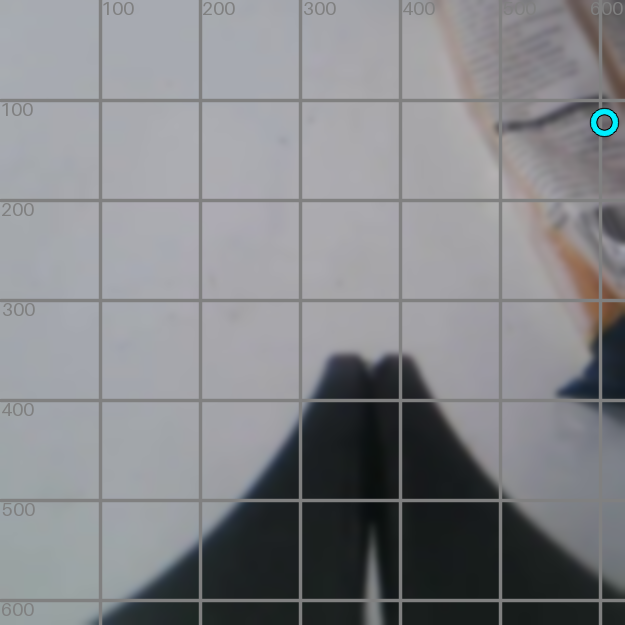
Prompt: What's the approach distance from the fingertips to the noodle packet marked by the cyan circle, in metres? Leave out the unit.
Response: 0.154

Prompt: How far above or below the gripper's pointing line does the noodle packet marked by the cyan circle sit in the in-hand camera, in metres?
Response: 0.003 up

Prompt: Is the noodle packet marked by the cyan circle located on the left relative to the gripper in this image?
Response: No

